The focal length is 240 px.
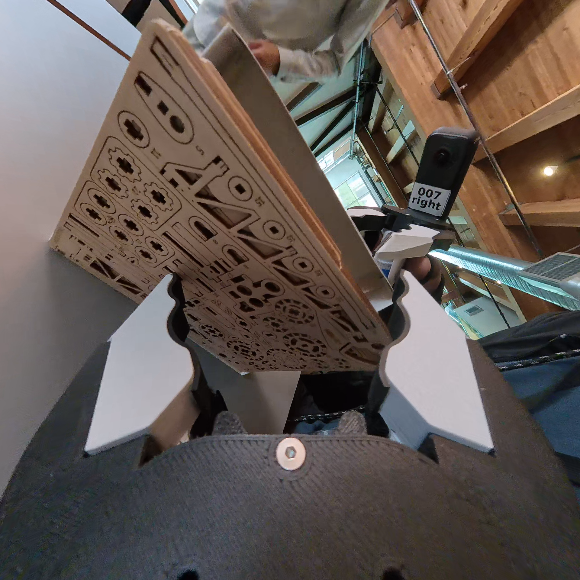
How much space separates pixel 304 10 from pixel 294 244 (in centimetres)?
126.8

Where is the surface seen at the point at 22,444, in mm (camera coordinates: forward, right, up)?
(107, -118, -68)

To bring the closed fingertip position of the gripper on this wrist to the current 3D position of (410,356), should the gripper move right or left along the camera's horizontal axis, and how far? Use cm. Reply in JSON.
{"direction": "right", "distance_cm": 3.8}

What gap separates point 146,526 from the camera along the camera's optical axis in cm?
4.1

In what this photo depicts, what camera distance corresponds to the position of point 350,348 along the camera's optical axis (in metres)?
0.148

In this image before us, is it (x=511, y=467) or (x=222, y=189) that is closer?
(x=511, y=467)

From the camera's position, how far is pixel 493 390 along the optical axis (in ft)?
0.219

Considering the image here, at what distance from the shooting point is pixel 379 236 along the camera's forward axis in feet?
0.868

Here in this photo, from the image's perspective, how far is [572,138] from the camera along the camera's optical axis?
2701 mm

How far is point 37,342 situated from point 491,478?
0.633 feet

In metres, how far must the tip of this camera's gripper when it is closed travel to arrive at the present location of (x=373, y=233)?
0.141

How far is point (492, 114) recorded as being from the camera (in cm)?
353.3

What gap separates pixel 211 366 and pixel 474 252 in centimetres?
565.4

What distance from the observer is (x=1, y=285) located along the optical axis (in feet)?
0.422

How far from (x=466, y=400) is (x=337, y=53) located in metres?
1.370

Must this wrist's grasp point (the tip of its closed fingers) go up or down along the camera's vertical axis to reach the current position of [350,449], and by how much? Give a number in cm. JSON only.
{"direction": "down", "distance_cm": 4.9}

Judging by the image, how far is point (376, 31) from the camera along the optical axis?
13.078ft

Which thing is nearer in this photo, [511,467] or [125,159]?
[511,467]

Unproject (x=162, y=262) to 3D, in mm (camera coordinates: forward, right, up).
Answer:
(131, -68, 15)

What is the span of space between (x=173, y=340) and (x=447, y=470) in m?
0.082

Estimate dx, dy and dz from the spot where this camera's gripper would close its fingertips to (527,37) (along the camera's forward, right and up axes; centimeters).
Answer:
(241.8, 251.3, 265.0)

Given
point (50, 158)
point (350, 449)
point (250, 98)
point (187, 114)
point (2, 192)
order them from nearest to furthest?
point (350, 449) → point (187, 114) → point (250, 98) → point (2, 192) → point (50, 158)

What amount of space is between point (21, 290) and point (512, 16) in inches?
179.65

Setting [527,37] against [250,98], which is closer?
[250,98]

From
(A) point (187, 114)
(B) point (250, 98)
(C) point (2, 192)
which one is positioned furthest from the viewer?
(C) point (2, 192)

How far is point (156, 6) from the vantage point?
2292mm

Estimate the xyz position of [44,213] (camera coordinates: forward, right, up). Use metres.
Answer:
(0.166, -0.168, 0.052)
